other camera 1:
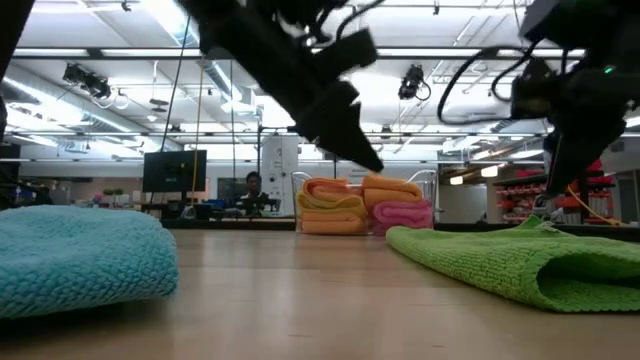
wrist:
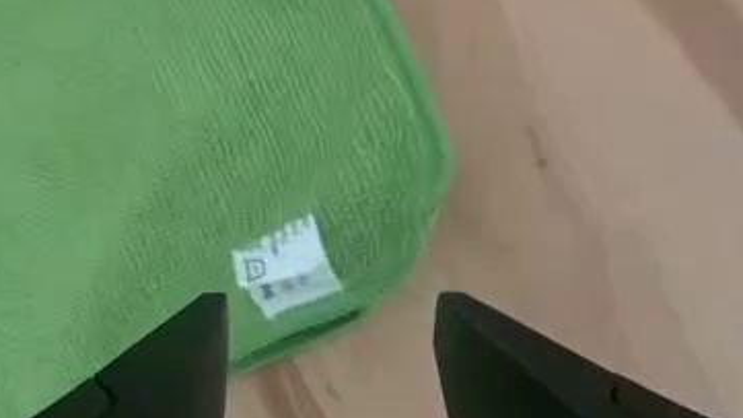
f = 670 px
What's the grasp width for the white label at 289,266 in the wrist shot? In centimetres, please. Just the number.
2.4

